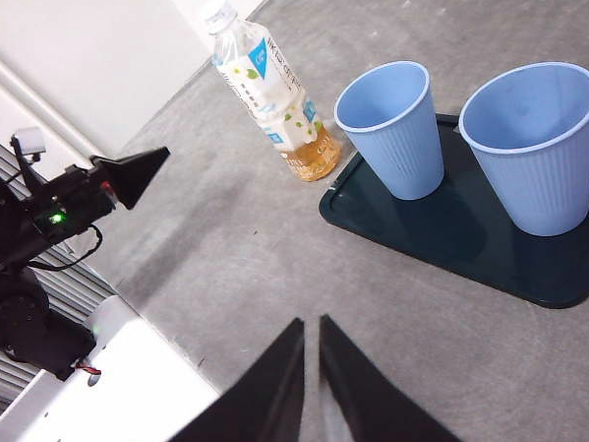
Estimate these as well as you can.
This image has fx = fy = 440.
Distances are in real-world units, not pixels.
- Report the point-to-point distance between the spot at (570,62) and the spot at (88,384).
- 61.3 cm
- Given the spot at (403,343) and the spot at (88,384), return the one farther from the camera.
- the spot at (88,384)
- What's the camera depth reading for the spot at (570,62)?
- 43.1 cm
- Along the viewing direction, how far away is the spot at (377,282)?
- 39.3 cm
